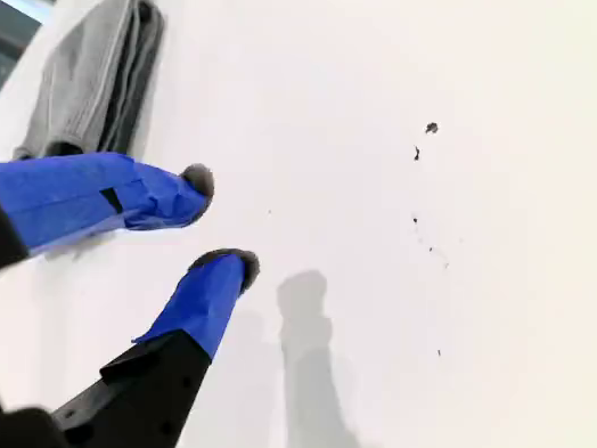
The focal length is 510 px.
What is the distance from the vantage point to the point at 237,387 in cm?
17.0

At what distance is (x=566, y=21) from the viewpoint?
0.13 meters

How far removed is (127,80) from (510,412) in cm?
28.5

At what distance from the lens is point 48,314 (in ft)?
0.99

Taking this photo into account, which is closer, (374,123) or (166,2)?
(374,123)

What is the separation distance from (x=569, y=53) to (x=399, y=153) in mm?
49

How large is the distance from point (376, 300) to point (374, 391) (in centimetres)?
2.3

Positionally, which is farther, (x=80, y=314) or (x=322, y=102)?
(x=80, y=314)

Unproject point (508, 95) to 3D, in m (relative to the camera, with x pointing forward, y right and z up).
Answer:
(0.133, 0.053, 0.033)

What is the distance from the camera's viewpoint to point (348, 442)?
5.31 inches

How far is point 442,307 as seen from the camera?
128mm

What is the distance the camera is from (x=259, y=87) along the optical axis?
0.731 feet

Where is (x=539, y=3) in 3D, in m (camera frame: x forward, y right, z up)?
(0.135, 0.062, 0.057)

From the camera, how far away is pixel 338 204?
0.539 ft

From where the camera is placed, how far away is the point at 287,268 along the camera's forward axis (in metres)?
0.17

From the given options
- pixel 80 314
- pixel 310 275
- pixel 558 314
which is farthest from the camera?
pixel 80 314

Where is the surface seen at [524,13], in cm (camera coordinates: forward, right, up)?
(13.7, 5.9, 5.6)

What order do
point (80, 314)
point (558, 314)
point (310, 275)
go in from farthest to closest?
point (80, 314), point (310, 275), point (558, 314)

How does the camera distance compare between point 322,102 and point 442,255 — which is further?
point 322,102

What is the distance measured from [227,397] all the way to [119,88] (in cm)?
21.4

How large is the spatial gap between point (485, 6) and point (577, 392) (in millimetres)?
104

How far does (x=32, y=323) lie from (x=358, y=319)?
0.25 metres

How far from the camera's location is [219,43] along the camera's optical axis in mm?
266
